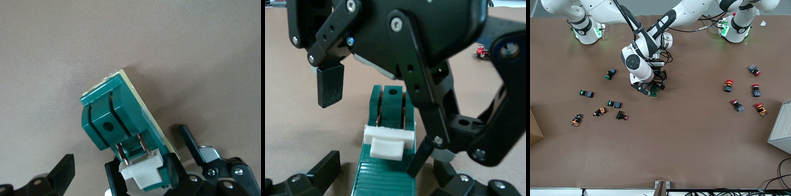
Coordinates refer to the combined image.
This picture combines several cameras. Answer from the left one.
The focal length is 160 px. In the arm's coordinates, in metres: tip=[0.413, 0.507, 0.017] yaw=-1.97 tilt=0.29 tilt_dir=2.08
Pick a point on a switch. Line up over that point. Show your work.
Switch: at (118, 118)
Going straight down, the gripper lands at: (121, 155)
Error right in the image ≈ 0.006 m
Error up in the image ≈ 0.058 m
Image right, in the arm's axes = (cos(yaw), sin(yaw)) = (cos(-1.97), sin(-1.97)) = (-0.389, -0.921)
Image up, in the arm's axes = (-sin(yaw), cos(yaw)) = (0.921, -0.389)
Move = error right * image right + error up * image up = 0.006 * (-0.389, -0.921) + 0.058 * (0.921, -0.389) = (0.051, -0.028) m
Target = tip + move = (0.413, 0.507) + (0.051, -0.028) = (0.464, 0.479) m
Length of the move = sqrt(0.051^2 + (-0.028)^2) = 0.058 m
Lined up already (within 0.02 m)? 0.058 >= 0.02, so no
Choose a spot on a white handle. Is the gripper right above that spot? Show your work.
White handle: at (142, 171)
Going straight down, the gripper lands at: (121, 155)
Error right in the image ≈ 0.025 m
Error up in the image ≈ 0.005 m, after correcting for the viewing angle (in raw pixels, the point is below the landing spot)
Image right, in the arm's axes = (cos(yaw), sin(yaw)) = (cos(-1.97), sin(-1.97)) = (-0.389, -0.921)
Image up, in the arm's axes = (-sin(yaw), cos(yaw)) = (0.921, -0.389)
Move = error right * image right + error up * image up = 0.025 * (-0.389, -0.921) + 0.005 * (0.921, -0.389) = (-0.005, -0.025) m
Target = tip + move = (0.413, 0.507) + (-0.005, -0.025) = (0.408, 0.482) m
Length of the move = sqrt((-0.005)^2 + (-0.025)^2) = 0.025 m
Lined up (within 0.02 m)? 0.025 >= 0.02, so no
